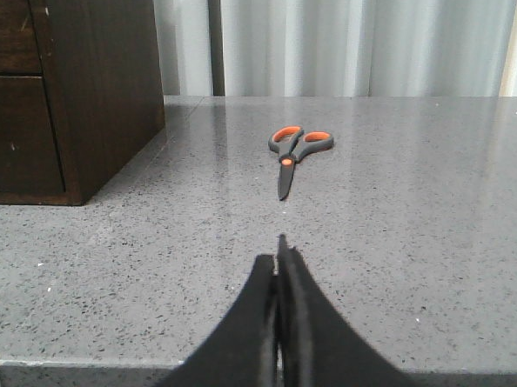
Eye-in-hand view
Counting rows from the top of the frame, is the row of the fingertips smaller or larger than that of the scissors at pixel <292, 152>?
Larger

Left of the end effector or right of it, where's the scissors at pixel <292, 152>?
Right

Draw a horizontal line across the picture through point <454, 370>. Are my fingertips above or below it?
Above

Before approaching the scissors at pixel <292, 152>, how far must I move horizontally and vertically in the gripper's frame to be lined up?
0.018 m right and 0.083 m down

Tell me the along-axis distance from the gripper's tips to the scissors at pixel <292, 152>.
About 0.365 m

